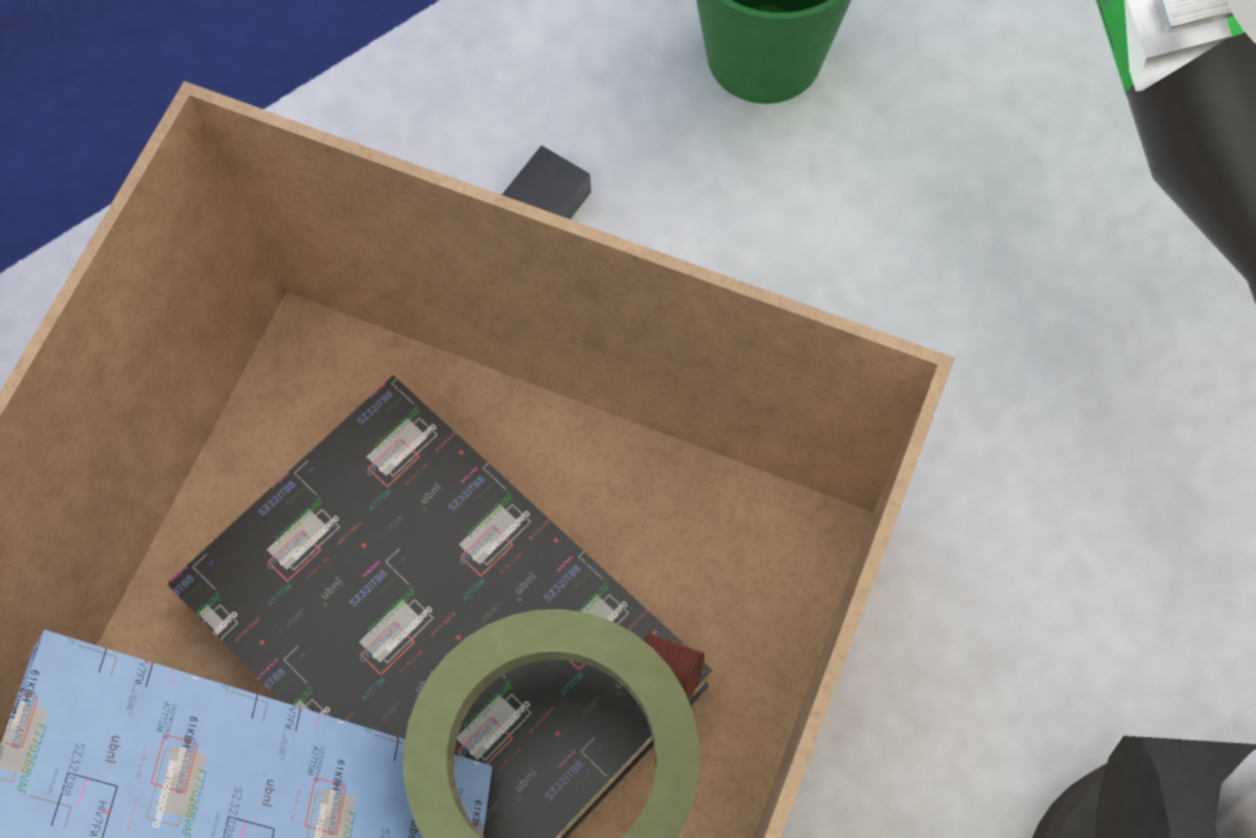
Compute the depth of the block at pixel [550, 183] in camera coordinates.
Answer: around 0.739 m
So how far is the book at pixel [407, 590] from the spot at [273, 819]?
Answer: around 0.124 m
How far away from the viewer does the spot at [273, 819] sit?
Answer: around 0.555 m
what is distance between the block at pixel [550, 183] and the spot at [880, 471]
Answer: around 0.214 m
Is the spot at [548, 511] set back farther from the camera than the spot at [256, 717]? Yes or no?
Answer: yes
